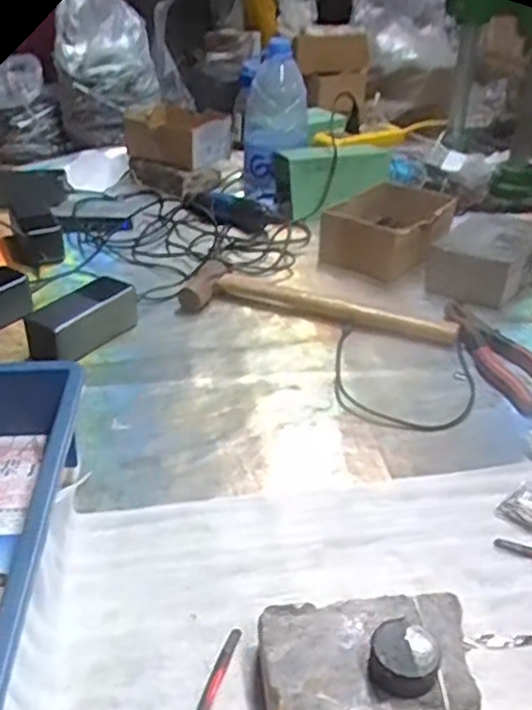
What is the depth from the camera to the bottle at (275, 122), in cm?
115.7
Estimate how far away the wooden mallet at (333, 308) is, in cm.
82.6
